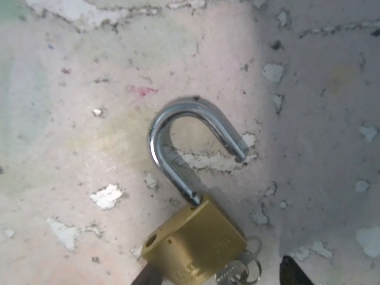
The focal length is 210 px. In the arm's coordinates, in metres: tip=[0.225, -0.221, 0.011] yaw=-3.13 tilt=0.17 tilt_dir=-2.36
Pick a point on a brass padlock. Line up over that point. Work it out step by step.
Brass padlock: at (199, 248)
Going straight down, the gripper lands at: (216, 266)
Error right in the image: about -0.007 m
Error up in the image: about 0.015 m
Image right, in the arm's axes = (cos(yaw), sin(yaw)) = (cos(-3.13), sin(-3.13)) = (-1.000, -0.012)
Image up, in the arm's axes = (-sin(yaw), cos(yaw)) = (0.012, -1.000)
Move = error right * image right + error up * image up = -0.007 * (-1.000, -0.012) + 0.015 * (0.012, -1.000) = (0.007, -0.015) m
Target = tip + move = (0.225, -0.221) + (0.007, -0.015) = (0.232, -0.236) m
Distance to move = sqrt(0.007^2 + (-0.015)^2) = 0.017 m
Lined up to begin with (within 0.02 m)? 0.017 < 0.02, so yes
